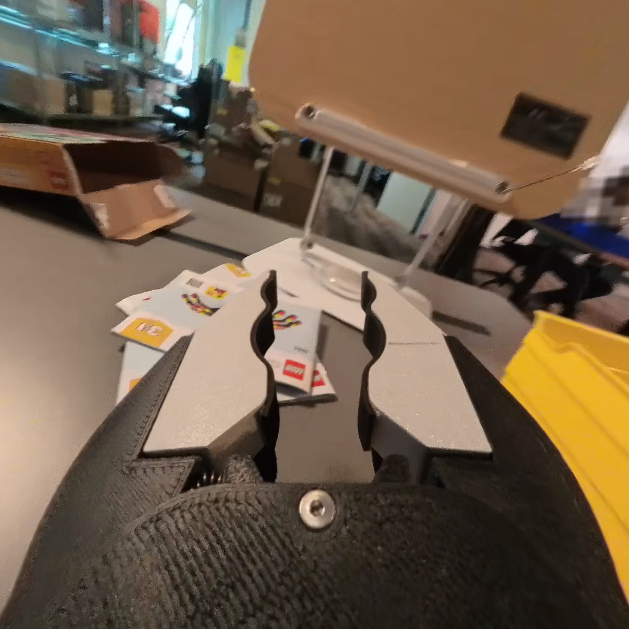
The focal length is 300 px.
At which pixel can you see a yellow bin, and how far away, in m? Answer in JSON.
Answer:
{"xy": [601, 427], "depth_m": 0.159}

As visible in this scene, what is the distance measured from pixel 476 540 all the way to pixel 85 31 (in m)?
4.603

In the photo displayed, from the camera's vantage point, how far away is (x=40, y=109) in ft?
8.487

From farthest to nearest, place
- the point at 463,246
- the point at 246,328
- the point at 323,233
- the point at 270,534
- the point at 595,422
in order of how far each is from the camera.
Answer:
the point at 323,233 → the point at 463,246 → the point at 595,422 → the point at 246,328 → the point at 270,534

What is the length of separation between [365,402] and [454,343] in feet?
0.110

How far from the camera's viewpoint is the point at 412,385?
0.078 meters

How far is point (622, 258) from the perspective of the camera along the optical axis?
5.281ft

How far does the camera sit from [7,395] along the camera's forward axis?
0.517ft

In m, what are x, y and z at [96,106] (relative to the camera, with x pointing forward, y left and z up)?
(3.256, 2.405, 2.303)

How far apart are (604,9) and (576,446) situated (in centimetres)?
36.0

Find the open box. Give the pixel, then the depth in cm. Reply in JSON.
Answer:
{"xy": [59, 171], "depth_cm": 26.6}

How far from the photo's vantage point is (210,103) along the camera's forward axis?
3.306 m

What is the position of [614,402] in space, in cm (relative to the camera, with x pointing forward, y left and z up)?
(15.5, -15.5, -4.5)

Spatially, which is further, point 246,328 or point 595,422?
point 595,422

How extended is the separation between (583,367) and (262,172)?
9.363ft

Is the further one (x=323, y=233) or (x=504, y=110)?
(x=323, y=233)

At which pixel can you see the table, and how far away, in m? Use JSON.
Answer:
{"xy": [39, 311], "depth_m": 0.204}

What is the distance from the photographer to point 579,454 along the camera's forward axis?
16.9 cm

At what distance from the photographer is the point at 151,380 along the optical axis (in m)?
0.081

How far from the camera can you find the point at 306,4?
26.3 centimetres
